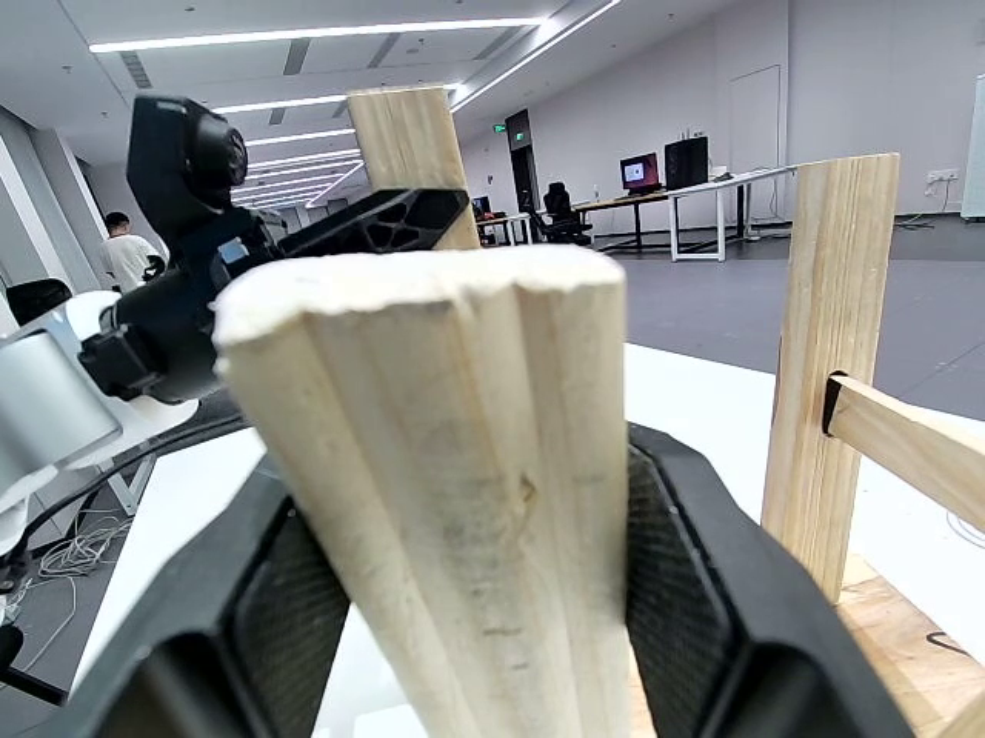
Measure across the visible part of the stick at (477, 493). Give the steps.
Actual size ≈ 4.6 cm
Opposite edges: (296, 495), (625, 492)
Size in the image = √((625 - 296)² + (495 - 492)²) = 329 px
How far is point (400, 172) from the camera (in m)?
0.168
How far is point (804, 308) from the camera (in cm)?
18.9
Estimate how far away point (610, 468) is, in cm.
6.6
